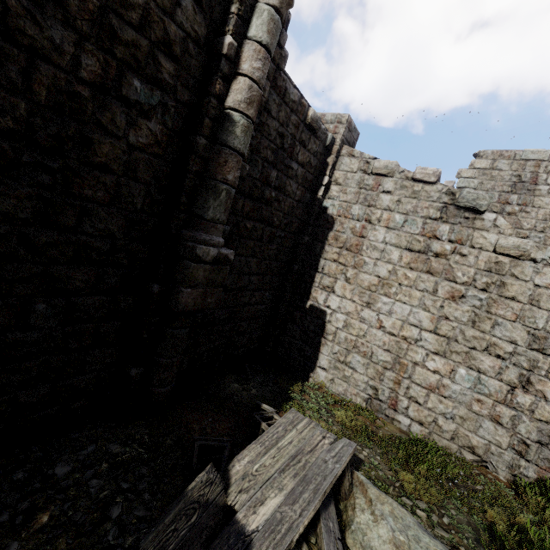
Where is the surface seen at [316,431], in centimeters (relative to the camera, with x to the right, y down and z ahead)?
(71, 267, 468)

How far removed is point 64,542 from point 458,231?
9.12 metres

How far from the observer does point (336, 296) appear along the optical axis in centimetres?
859

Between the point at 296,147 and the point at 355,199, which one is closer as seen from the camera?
the point at 296,147

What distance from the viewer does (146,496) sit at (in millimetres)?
3797

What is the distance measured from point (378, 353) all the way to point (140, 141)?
7553 millimetres

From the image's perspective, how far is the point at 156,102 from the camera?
4.20 metres

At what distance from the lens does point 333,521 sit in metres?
3.89

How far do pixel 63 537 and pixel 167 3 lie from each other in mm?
6902

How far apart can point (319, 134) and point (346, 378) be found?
733 cm

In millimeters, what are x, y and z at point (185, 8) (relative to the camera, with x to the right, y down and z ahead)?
(-1339, -3980, 4102)

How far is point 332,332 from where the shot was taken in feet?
28.2

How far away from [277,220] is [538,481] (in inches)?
338

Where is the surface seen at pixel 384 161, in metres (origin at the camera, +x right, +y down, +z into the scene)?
(3.25, -3.37, 8.15)

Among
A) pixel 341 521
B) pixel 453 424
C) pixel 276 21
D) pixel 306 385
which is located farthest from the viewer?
pixel 306 385

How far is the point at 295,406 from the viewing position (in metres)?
7.04

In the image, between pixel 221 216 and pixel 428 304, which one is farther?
pixel 428 304

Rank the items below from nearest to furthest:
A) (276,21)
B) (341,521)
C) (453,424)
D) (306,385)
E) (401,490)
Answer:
(341,521)
(276,21)
(401,490)
(453,424)
(306,385)

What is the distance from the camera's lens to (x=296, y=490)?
12.2 feet

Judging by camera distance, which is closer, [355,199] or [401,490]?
[401,490]

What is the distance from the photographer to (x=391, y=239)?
791cm

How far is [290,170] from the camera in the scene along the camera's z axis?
24.9ft

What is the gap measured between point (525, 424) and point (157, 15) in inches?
410
